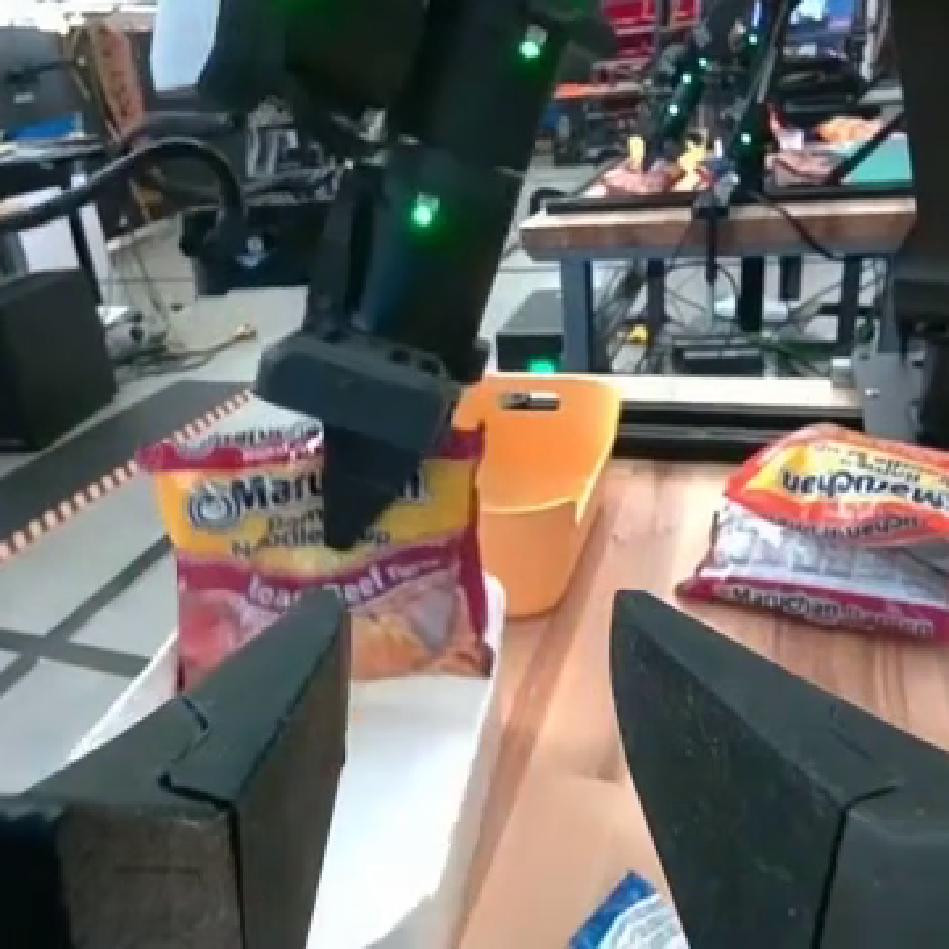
If a perception system reported the white-maroon Maruchan packet near <902, 591>'s side relative to the gripper in the camera view without error, which side would it report, right or left? Answer: Right.
With x growing to the right, is centre_x minus the orange-red crinkly plastic noodle packet near <858, 488>'s x greater than zero? Answer: No.
From the point of view of a person staring straight into this camera, is the white-maroon Maruchan packet near <902, 591> toward their left or right? Answer: Left.
If the gripper moved right, as seen from its wrist camera, would that carry it toward the orange-red crinkly plastic noodle packet near <858, 488>? Answer: Yes.
